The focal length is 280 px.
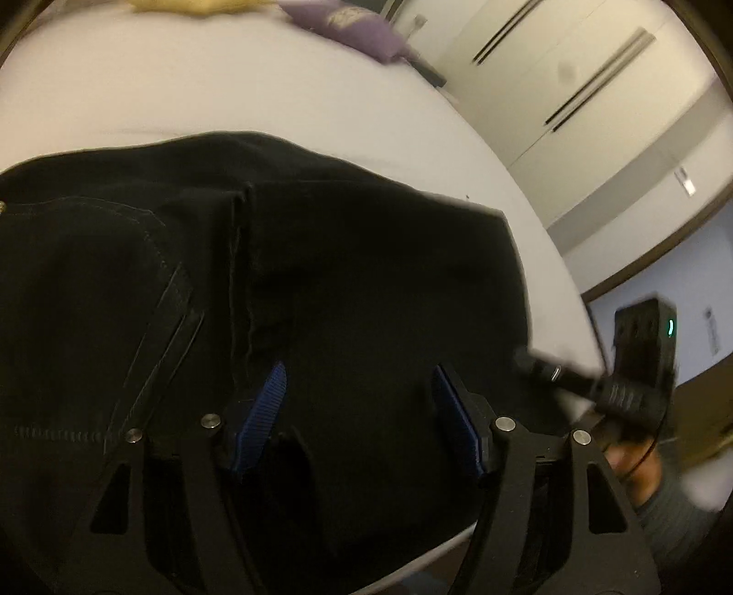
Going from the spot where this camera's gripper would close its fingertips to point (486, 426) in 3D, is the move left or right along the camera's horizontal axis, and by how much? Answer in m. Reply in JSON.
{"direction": "right", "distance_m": 0.040}

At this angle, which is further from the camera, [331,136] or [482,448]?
[331,136]

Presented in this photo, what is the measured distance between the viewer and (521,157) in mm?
1318

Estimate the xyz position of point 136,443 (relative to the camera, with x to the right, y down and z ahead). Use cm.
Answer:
(-6.7, 4.3, 5.7)

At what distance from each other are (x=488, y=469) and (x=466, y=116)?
2135mm

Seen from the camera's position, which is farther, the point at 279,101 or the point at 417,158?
the point at 417,158

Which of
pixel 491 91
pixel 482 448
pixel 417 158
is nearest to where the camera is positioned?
pixel 482 448

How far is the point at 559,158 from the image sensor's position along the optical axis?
113.0 centimetres

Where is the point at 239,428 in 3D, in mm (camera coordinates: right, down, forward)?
(-38, 39, 76)

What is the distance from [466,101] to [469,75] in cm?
25.4

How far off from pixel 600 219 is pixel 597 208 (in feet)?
0.344

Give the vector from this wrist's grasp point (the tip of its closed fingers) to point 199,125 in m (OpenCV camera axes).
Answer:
(-0.188, -0.240, 0.116)

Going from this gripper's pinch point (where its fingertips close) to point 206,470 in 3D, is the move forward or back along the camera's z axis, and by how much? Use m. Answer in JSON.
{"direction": "back", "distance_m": 0.075}

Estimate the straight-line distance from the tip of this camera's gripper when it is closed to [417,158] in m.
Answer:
0.418

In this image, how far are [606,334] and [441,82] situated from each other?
213.9 centimetres

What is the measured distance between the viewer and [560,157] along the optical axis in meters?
1.124

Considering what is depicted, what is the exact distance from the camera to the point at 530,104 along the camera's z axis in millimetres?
1184

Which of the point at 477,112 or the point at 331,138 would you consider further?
the point at 477,112

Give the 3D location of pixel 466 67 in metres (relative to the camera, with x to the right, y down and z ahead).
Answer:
(0.784, -1.756, 1.502)

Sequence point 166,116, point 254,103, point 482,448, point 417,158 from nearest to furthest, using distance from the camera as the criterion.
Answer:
point 482,448 → point 166,116 → point 254,103 → point 417,158

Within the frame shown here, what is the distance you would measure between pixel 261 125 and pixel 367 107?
0.272 m

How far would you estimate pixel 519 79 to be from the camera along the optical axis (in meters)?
1.193

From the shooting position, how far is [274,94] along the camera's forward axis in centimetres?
35.0

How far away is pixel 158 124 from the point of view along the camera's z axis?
21.7 cm

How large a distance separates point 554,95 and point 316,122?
1.650m

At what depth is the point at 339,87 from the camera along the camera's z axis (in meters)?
0.477

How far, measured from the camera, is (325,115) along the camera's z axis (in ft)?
1.253
